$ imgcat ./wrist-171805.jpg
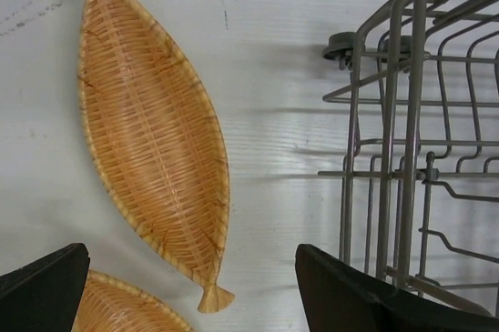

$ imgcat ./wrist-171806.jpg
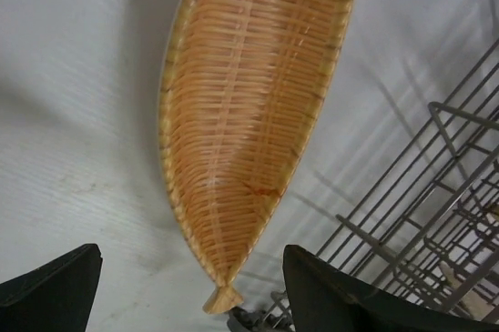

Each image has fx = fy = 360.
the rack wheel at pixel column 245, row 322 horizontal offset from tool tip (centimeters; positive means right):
4.0
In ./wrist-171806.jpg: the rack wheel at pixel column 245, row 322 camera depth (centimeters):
34.2
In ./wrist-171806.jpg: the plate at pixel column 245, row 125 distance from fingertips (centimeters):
10.7
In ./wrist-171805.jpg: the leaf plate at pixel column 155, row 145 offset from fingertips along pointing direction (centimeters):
16.1
